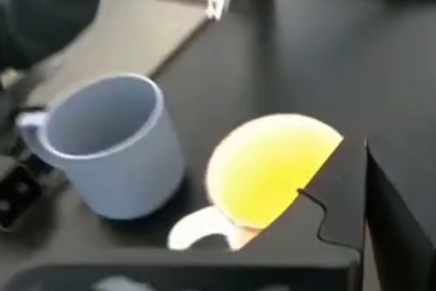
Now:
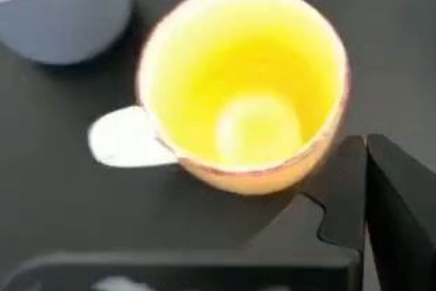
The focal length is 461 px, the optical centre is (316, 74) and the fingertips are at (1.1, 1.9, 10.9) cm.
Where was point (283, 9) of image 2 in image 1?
[309, 129]
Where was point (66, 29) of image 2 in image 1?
[134, 189]
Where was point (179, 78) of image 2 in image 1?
[238, 187]
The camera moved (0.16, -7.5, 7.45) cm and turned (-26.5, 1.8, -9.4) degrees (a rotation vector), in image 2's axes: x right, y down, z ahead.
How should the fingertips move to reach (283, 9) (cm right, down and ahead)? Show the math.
Same point in image 1: (309, 129)
Lens distortion: small
Corrected for the turn = (309, 129) rotated by (26.5, -1.8, 9.4) degrees = (303, -93)
Shift in y = -93 - 9 = -102 px
Pixels from centre = -93 - 74 = -167 px
Depth = (focal length · move down - pixels from centre · move ahead) / shift = (461 · (-7.5) - (-167) · 7.45) / (-102) = (-3457.5 - (-1244.15)) / (-102) = -2213.35 / (-102) = 21.7 cm
Right of the camera = (x - centre x) · depth / focal length = (283 - 316) · 21.7 / 461 = -1.6 cm
Down from the camera = (y - centre y) · depth / focal length = (9 - 74) · 21.7 / 461 = -3.1 cm
Offset = (right, down, depth) - fingertips = (-1.6, -3.1, 21.7) - (1.1, 1.9, 10.9) = (-2.7, -5.0, 10.8) cm
If I closed now, would that point be between the fingertips? no
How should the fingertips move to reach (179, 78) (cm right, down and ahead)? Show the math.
Same point in image 1: (238, 187)
Lens distortion: small
Corrected for the turn = (238, 187) rotated by (26.5, -1.8, 9.4) degrees = (223, -45)
Shift in y = -45 - 78 = -123 px
Pixels from centre = -45 - 74 = -119 px
Depth = (focal length · move down - pixels from centre · move ahead) / shift = (461 · (-7.5) - (-119) · 7.45) / (-123) = (-3457.5 - (-886.55)) / (-123) = -2570.95 / (-123) = 20.9 cm
Right of the camera = (x - centre x) · depth / focal length = (179 - 316) · 20.9 / 461 = -6.2 cm
Down from the camera = (y - centre y) · depth / focal length = (78 - 74) · 20.9 / 461 = 0.2 cm
Offset = (right, down, depth) - fingertips = (-6.2, 0.2, 20.9) - (1.1, 1.9, 10.9) = (-7.3, -1.7, 10.0) cm
If I closed now, would that point be between the fingertips? no
